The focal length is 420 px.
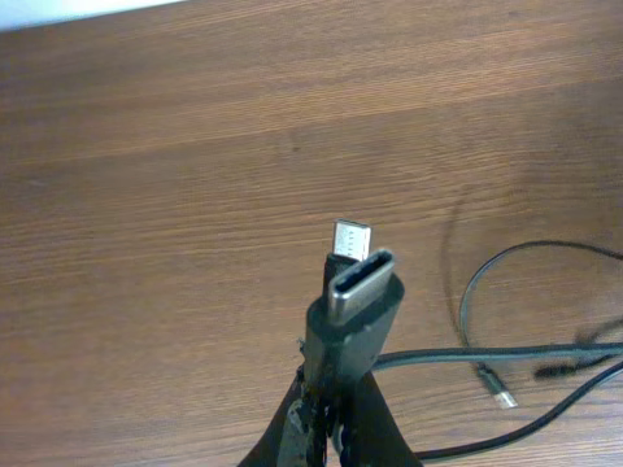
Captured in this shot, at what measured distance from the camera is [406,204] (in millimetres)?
353

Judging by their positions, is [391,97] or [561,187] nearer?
[561,187]

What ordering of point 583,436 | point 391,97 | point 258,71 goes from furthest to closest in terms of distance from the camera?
point 258,71 → point 391,97 → point 583,436

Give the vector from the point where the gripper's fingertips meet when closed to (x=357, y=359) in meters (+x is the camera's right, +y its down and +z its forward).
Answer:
(0.002, -0.010, -0.016)

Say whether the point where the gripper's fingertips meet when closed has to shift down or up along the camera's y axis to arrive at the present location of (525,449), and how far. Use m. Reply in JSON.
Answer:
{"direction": "down", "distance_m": 0.131}

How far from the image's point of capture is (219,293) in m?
0.364

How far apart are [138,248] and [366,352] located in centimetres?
34.3

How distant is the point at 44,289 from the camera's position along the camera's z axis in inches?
15.30

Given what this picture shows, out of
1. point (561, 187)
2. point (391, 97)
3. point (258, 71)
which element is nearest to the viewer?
point (561, 187)

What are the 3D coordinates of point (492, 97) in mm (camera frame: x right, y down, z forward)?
(160, -119, 359)

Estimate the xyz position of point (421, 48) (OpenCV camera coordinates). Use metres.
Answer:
(0.101, -0.169, 0.378)

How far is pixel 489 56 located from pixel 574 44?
75mm

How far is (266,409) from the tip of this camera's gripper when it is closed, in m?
0.272

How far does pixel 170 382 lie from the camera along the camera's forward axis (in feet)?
1.171

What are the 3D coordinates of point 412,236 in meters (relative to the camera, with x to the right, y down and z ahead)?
(0.085, 0.003, 0.348)

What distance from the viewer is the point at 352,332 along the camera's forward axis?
7.5cm

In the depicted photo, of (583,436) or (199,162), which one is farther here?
(199,162)

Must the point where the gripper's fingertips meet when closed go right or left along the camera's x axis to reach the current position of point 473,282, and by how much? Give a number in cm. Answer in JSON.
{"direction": "right", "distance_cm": 12.5}

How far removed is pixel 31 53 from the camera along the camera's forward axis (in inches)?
17.27

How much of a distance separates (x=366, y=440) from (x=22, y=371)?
1.364 ft

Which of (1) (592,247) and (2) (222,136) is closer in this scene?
(1) (592,247)

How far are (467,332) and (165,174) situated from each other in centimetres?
29.6

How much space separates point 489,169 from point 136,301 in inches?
12.72

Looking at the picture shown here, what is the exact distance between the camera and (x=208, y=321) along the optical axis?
361mm

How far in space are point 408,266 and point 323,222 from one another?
0.263 feet

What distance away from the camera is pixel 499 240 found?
1.102ft

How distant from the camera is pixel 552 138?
344 mm
